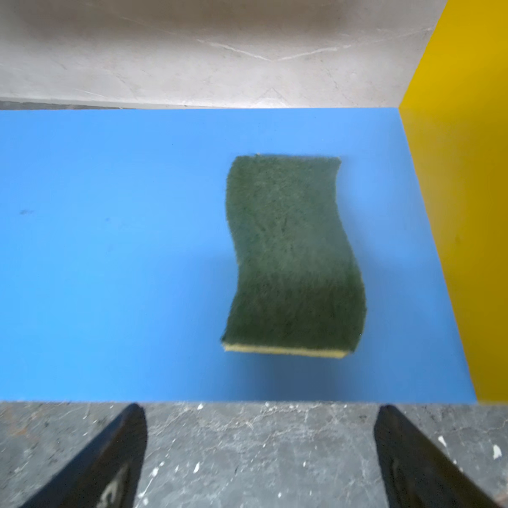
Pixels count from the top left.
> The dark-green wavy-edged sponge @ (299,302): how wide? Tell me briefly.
Side to side, the width of the dark-green wavy-edged sponge @ (299,302) is about 6.3 centimeters.
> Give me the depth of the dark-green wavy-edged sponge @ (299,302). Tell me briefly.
The depth of the dark-green wavy-edged sponge @ (299,302) is 14.0 centimeters.
